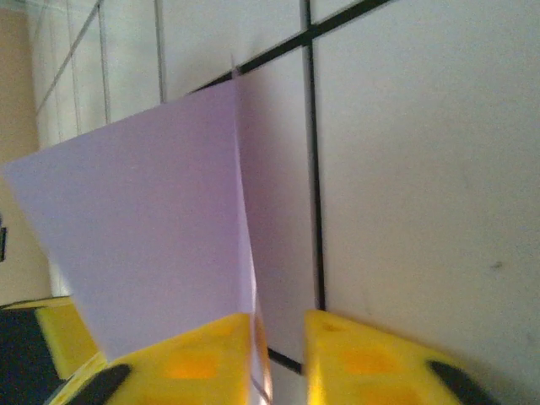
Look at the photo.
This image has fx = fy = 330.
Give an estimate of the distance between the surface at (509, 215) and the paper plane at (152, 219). approximately 10.5 centimeters
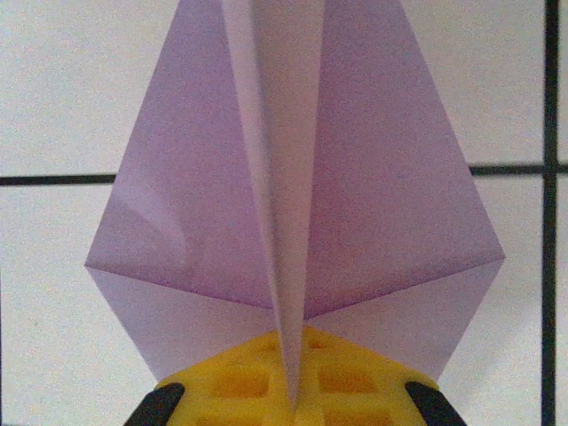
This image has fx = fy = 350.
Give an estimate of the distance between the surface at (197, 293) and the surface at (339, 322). approximately 5.0 centimeters
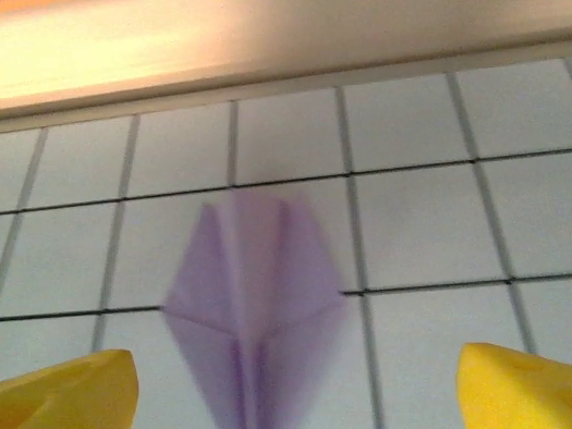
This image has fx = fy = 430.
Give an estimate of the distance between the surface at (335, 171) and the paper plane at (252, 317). approximately 13.6 centimeters
